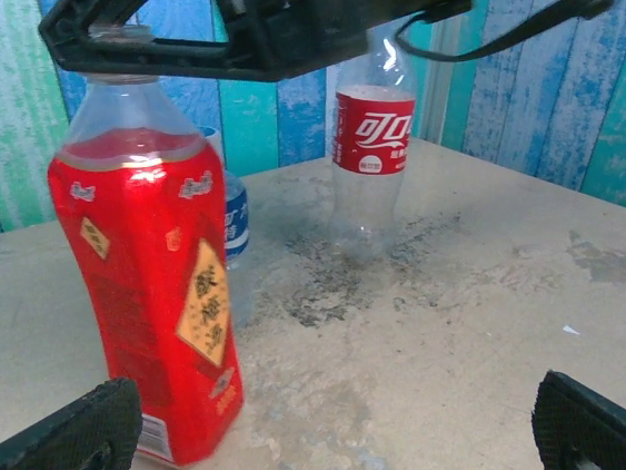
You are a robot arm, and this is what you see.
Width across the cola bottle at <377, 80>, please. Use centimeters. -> 6.6
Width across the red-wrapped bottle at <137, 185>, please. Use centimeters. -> 6.1
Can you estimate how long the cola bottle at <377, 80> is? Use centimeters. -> 22.0
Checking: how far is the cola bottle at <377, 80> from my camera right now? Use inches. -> 14.0
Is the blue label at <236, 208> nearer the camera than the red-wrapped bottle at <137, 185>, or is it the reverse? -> red-wrapped bottle
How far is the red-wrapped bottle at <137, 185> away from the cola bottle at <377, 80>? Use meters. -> 0.253
